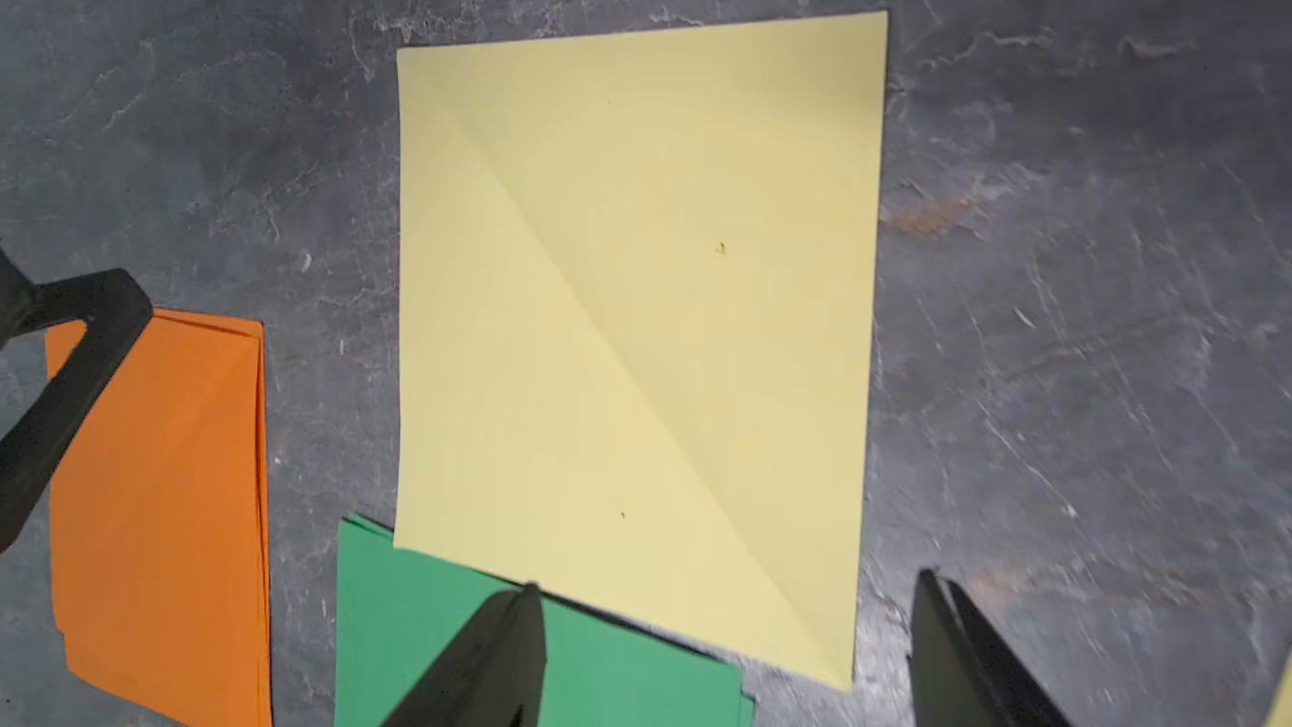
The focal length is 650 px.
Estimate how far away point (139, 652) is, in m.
0.358
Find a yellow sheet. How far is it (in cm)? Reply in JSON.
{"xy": [641, 199], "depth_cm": 22.3}
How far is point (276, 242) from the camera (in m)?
0.297
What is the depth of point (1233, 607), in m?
0.165
